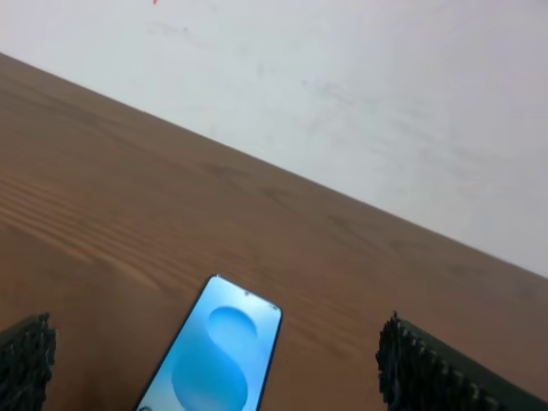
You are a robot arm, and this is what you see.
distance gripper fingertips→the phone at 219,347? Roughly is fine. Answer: 20 cm
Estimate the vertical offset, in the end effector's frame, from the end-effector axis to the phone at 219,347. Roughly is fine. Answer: down: 15 cm
